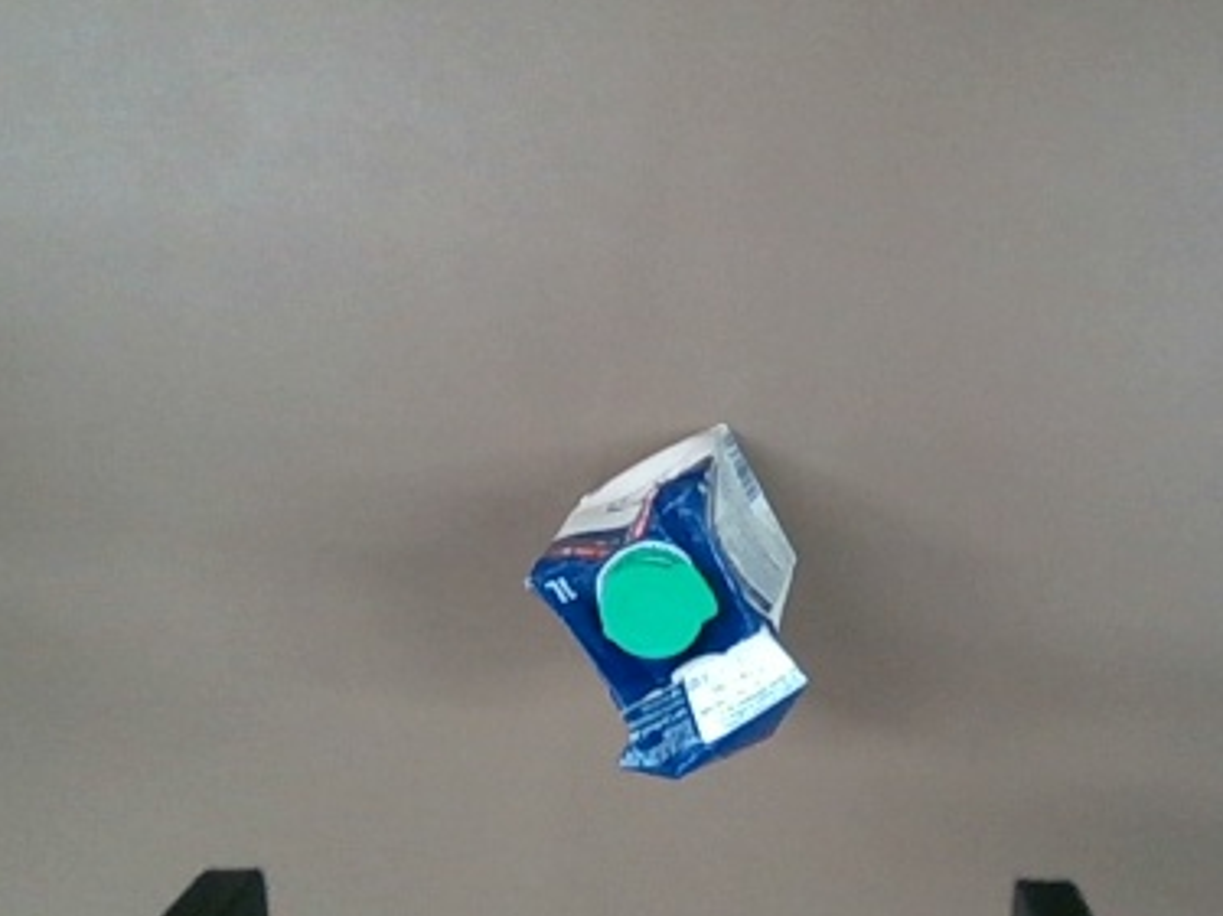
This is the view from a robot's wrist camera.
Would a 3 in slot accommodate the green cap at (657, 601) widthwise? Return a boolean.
True
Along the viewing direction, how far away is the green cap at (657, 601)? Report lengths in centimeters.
About 37.1 cm.
